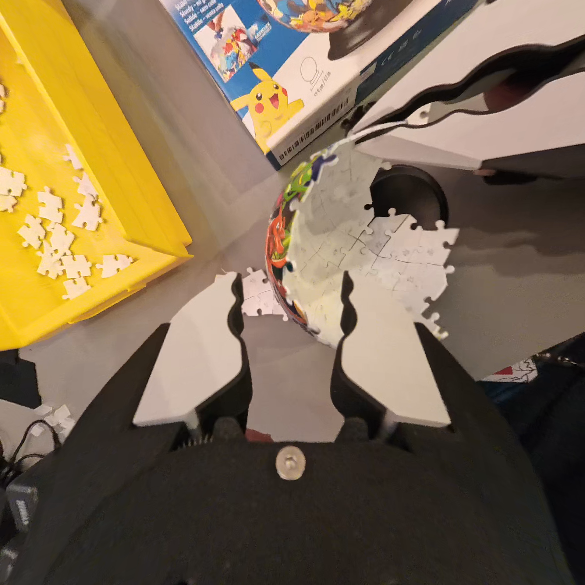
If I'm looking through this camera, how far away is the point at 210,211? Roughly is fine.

approximately 24cm

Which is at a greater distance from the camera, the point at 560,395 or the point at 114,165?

the point at 560,395

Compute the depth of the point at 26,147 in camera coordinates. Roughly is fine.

approximately 25cm

